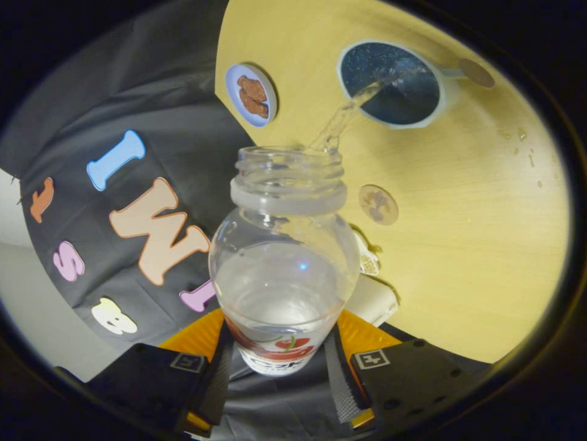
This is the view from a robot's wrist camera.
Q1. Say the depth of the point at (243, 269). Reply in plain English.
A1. Its depth is about 7.4 centimeters.

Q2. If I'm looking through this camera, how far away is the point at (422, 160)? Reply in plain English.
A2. Close to 21.5 centimeters.

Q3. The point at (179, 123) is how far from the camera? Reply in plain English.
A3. Somewhere near 58.7 centimeters.

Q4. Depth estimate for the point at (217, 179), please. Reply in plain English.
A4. Around 66.9 centimeters.

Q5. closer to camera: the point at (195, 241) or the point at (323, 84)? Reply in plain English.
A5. Looks like the point at (323, 84).

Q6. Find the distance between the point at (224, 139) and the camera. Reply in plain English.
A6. It's about 65.9 centimeters away.

